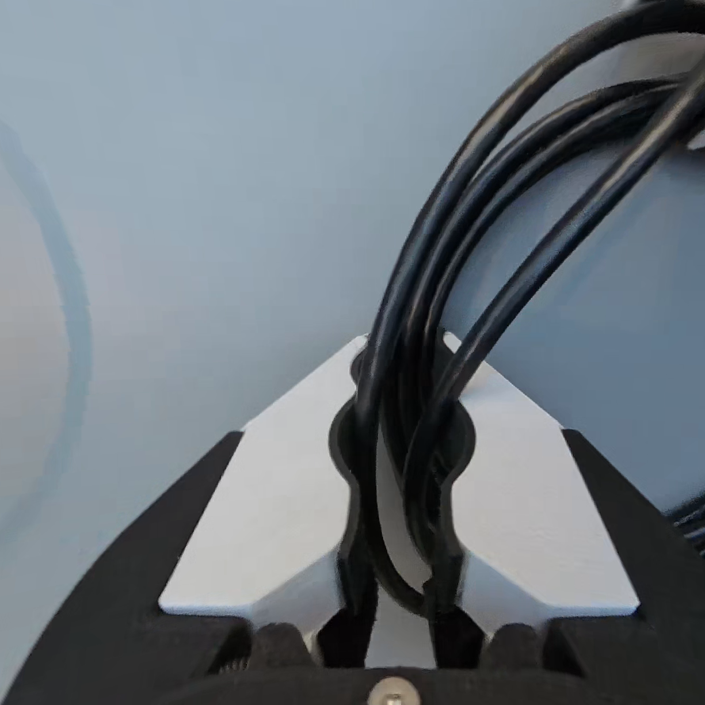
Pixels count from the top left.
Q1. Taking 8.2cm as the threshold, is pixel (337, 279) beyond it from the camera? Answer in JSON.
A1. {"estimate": true}

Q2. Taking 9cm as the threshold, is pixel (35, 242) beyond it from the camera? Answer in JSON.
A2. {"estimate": true}

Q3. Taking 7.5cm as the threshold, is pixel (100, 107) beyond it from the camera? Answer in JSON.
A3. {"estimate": true}

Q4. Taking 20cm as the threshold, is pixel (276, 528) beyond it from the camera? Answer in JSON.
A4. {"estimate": false}

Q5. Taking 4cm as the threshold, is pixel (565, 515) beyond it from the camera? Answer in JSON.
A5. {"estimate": true}

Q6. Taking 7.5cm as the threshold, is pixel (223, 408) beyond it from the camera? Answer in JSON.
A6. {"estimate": true}

